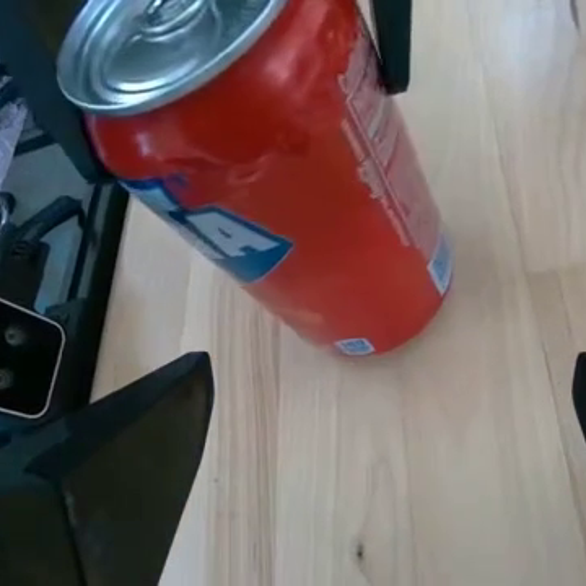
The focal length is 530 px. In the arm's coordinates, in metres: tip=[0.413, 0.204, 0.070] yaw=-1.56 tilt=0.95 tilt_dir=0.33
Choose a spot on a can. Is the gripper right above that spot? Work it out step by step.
Can: pixel (269, 181)
Spot straight below the gripper: (470, 454)
Error right in the image ≈ -0.017 m
Error up in the image ≈ 0.036 m
Image right, in the arm's axes = (cos(yaw), sin(yaw)) = (cos(-1.56), sin(-1.56)) = (0.011, -1.000)
Image up, in the arm's axes = (-sin(yaw), cos(yaw)) = (1.000, 0.011)
Move = error right * image right + error up * image up = -0.017 * (0.011, -1.000) + 0.036 * (1.000, 0.011) = (0.036, 0.017) m
Goal = tip + move = (0.413, 0.204) + (0.036, 0.017) = (0.449, 0.221) m
Distance to move = sqrt(0.036^2 + 0.017^2) = 0.040 m
Lined up (within 0.02 m)? 0.040 >= 0.02, so no
